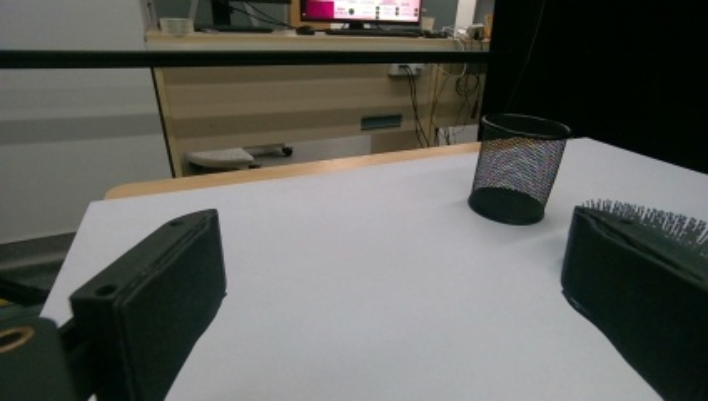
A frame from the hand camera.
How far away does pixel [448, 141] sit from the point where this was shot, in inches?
roughly 74.8 inches
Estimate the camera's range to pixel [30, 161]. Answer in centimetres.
roughly 118.7 centimetres
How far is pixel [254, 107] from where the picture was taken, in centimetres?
roughly 144.1 centimetres
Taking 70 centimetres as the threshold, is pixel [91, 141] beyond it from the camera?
yes
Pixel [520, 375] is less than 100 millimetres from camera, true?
no
